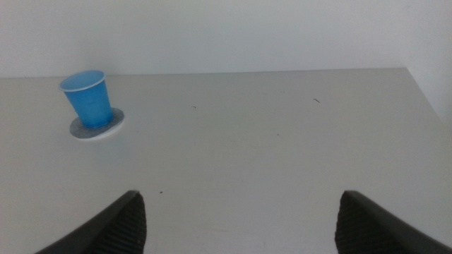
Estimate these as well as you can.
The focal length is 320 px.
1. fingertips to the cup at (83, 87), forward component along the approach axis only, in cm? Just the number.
35.1
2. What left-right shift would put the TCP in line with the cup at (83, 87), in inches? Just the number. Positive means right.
-8.4
